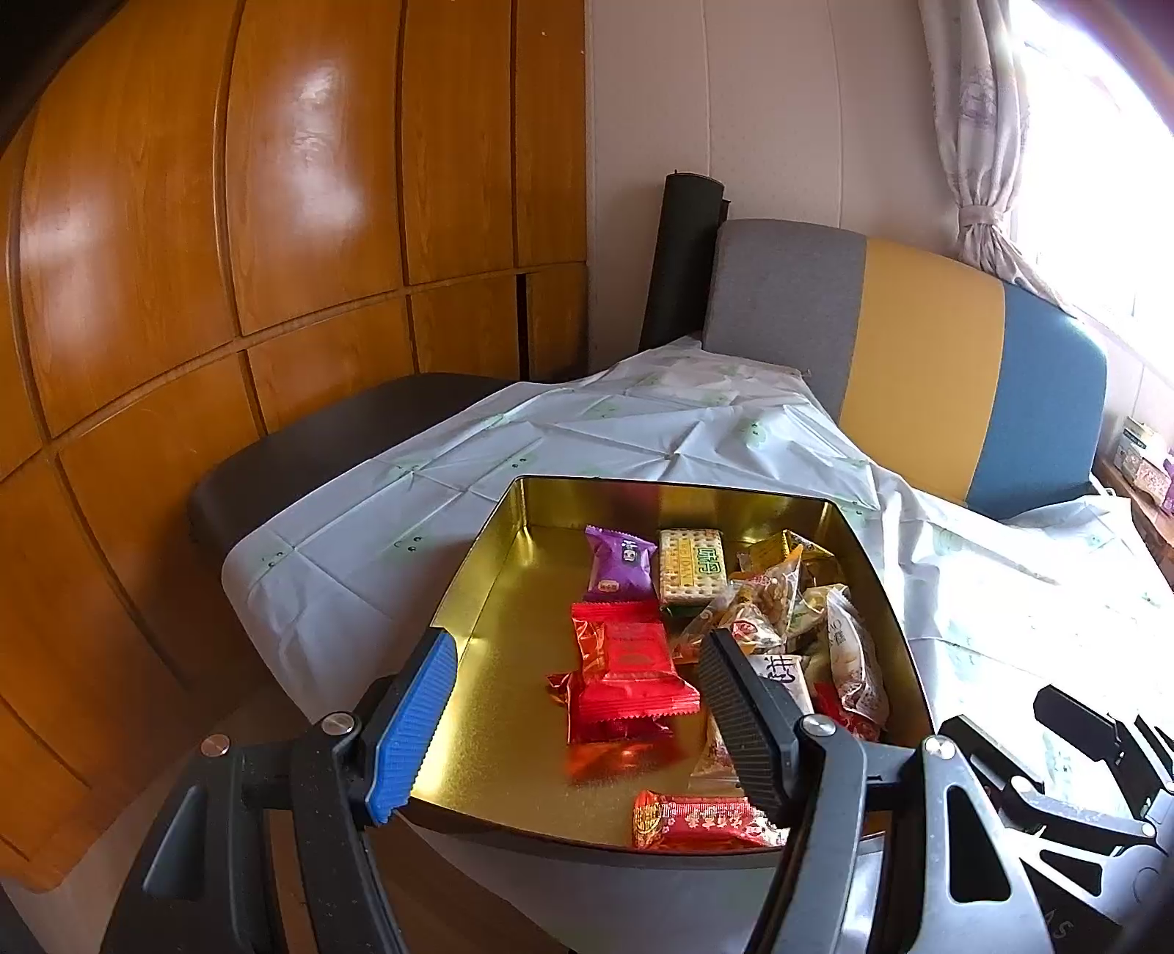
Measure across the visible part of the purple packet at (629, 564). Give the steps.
Actual size ≈ 4.2 cm
Opposite edges: (592, 564), (651, 564)
Size in the image = 651 - 592 = 59 px
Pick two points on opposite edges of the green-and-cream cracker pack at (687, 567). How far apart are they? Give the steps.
Actual size ≈ 4.9 cm
Opposite edges: (658, 567), (725, 567)
Size in the image = 725 - 658 = 67 px
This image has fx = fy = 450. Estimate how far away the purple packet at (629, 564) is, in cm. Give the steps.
Distance = focal length * actual size / size in the image = 450 * 4.2 / 59 = 32.0 cm
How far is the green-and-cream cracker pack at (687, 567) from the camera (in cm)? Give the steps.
Distance = focal length * actual size / size in the image = 450 * 4.9 / 67 = 32.9 cm
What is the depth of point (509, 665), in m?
0.27
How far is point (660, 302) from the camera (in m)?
1.12
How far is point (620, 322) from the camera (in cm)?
143.2
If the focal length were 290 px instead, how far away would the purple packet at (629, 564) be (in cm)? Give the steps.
Distance = focal length * actual size / size in the image = 290 * 4.2 / 59 = 20.6 cm
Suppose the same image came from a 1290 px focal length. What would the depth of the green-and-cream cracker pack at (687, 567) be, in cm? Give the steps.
Distance = focal length * actual size / size in the image = 1290 * 4.9 / 67 = 94.3 cm
